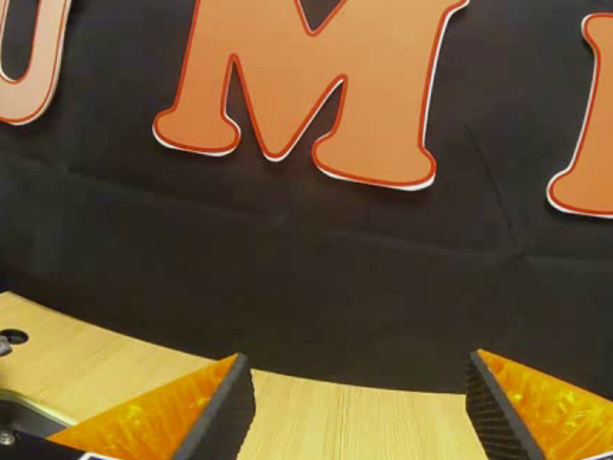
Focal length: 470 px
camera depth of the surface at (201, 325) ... 0.698 metres
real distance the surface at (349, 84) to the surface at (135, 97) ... 0.291 metres
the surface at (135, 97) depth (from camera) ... 0.568 metres
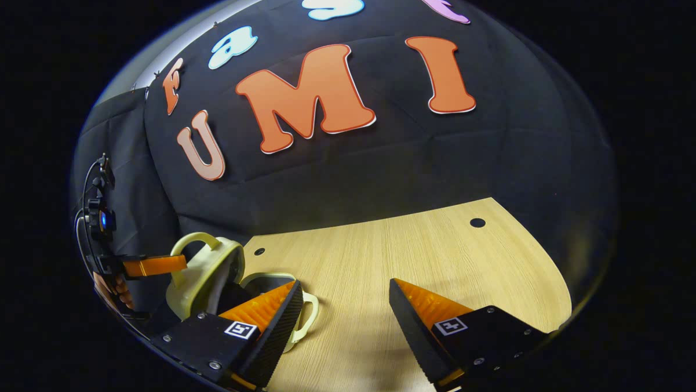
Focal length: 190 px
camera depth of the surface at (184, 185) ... 0.656 metres
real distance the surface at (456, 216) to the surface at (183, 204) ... 1.300 metres
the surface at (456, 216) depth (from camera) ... 0.571 metres
